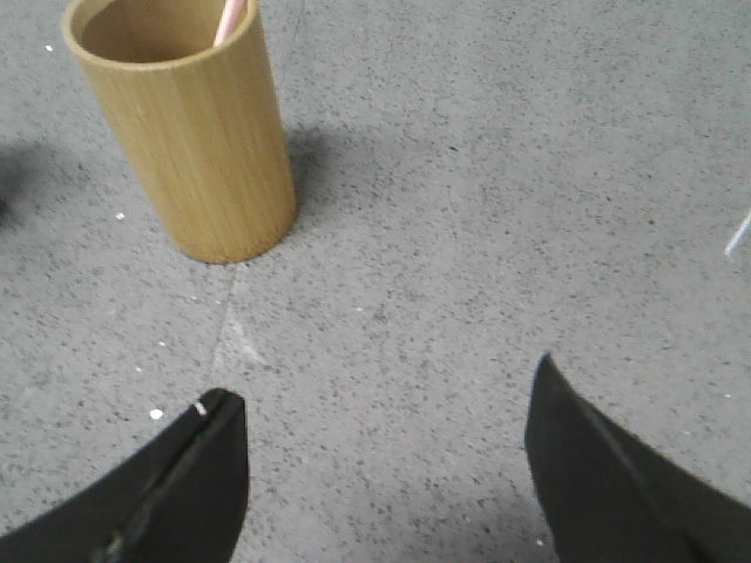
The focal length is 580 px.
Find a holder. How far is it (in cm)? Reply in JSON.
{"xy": [194, 123], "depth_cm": 24.8}
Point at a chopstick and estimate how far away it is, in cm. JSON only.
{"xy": [231, 18], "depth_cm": 25.6}
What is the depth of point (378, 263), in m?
0.328
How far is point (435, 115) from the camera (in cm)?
39.8
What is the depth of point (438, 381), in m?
0.285
